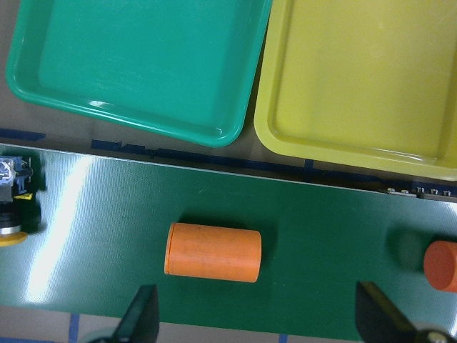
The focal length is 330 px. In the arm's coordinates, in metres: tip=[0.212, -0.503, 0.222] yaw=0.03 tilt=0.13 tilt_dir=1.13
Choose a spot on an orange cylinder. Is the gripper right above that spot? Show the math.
Orange cylinder: pixel (213, 251)
Where the gripper would land: (235, 239)
Offset right in the image ≈ -0.019 m
Offset up in the image ≈ -0.009 m
Image right, in the arm's axes = (cos(yaw), sin(yaw)) = (cos(0.03), sin(0.03)) = (1.000, 0.030)
Image up, in the arm's axes = (-sin(yaw), cos(yaw)) = (-0.030, 1.000)
Move = offset right × image right + offset up × image up = -0.019 × (1.000, 0.030) + (-0.009) × (-0.030, 1.000) = (-0.019, -0.010) m
Target = tip + move = (0.212, -0.503) + (-0.019, -0.010) = (0.193, -0.513) m
Distance to move = √((-0.019)² + (-0.010)²) = 0.021 m
Lined up (within 0.02 m)? 0.021 ≥ 0.02, so no
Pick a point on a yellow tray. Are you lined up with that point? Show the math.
Yellow tray: pixel (285, 139)
Where the gripper would land: (235, 239)
Offset right in the image ≈ 0.063 m
Offset up in the image ≈ 0.093 m
Image right, in the arm's axes = (cos(yaw), sin(yaw)) = (cos(0.03), sin(0.03)) = (1.000, 0.030)
Image up, in the arm's axes = (-sin(yaw), cos(yaw)) = (-0.030, 1.000)
Move = offset right × image right + offset up × image up = 0.063 × (1.000, 0.030) + 0.093 × (-0.030, 1.000) = (0.060, 0.095) m
Target = tip + move = (0.212, -0.503) + (0.060, 0.095) = (0.272, -0.408) m
Distance to move = √(0.060² + 0.095²) = 0.112 m
Lined up (within 0.02 m)? 0.112 ≥ 0.02, so no
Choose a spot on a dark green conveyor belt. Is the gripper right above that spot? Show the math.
Dark green conveyor belt: pixel (321, 215)
Where the gripper would land: (235, 239)
Offset right in the image ≈ 0.085 m
Offset up in the image ≈ 0.014 m
Image right, in the arm's axes = (cos(yaw), sin(yaw)) = (cos(0.03), sin(0.03)) = (1.000, 0.030)
Image up, in the arm's axes = (-sin(yaw), cos(yaw)) = (-0.030, 1.000)
Move = offset right × image right + offset up × image up = 0.085 × (1.000, 0.030) + 0.014 × (-0.030, 1.000) = (0.085, 0.017) m
Target = tip + move = (0.212, -0.503) + (0.085, 0.017) = (0.297, -0.486) m
Distance to move = √(0.085² + 0.017²) = 0.087 m
Lined up (within 0.02 m)? 0.087 ≥ 0.02, so no
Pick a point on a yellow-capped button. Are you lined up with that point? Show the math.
Yellow-capped button: pixel (14, 207)
Where the gripper would land: (235, 239)
Offset right in the image ≈ -0.194 m
Offset up in the image ≈ 0.031 m
Image right, in the arm's axes = (cos(yaw), sin(yaw)) = (cos(0.03), sin(0.03)) = (1.000, 0.030)
Image up, in the arm's axes = (-sin(yaw), cos(yaw)) = (-0.030, 1.000)
Move = offset right × image right + offset up × image up = -0.194 × (1.000, 0.030) + 0.031 × (-0.030, 1.000) = (-0.195, 0.025) m
Target = tip + move = (0.212, -0.503) + (-0.195, 0.025) = (0.017, -0.478) m
Distance to move = √((-0.195)² + 0.025²) = 0.197 m
Lined up (within 0.02 m)? 0.197 ≥ 0.02, so no
